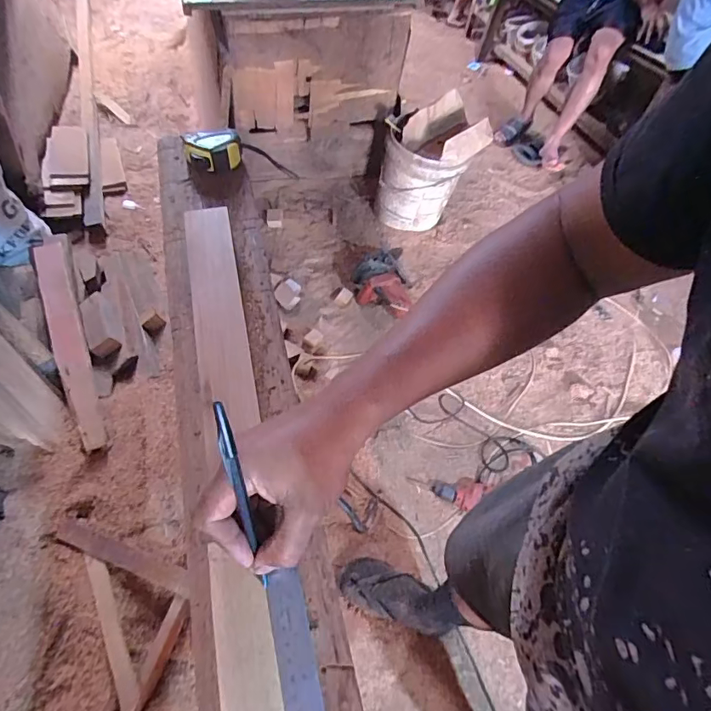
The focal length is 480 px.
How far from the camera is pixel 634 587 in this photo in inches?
10.62

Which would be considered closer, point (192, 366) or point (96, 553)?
point (192, 366)

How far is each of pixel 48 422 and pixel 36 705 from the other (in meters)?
0.509

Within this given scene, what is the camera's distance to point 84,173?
1.684 metres

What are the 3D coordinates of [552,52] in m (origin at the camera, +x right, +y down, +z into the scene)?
(0.763, -1.185, 1.890)

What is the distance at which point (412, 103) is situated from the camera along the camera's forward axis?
2.508 metres

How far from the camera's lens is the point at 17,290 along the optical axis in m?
1.171

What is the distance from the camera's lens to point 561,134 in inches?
82.72

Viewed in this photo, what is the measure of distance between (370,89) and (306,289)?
2.375 ft

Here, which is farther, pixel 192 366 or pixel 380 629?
pixel 380 629

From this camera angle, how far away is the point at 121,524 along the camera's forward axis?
95.0 cm

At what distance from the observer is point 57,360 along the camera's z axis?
1107mm

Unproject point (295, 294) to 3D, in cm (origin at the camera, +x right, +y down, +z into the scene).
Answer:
(-20.6, -20.8, 161.4)

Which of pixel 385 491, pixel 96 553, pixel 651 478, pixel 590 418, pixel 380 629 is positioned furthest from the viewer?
pixel 590 418

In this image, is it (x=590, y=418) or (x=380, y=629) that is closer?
(x=380, y=629)

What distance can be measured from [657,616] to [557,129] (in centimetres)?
225.1

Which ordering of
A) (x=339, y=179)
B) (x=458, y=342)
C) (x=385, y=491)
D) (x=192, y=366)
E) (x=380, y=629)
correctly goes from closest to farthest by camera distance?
(x=458, y=342), (x=192, y=366), (x=380, y=629), (x=385, y=491), (x=339, y=179)

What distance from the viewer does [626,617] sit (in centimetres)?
26.9

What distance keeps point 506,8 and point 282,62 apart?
1523mm

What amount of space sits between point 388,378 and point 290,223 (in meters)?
1.549

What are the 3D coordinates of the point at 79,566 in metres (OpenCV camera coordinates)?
(-0.523, 0.399, 0.891)

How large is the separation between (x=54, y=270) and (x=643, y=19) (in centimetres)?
214.4

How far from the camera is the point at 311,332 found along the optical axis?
1.523 metres
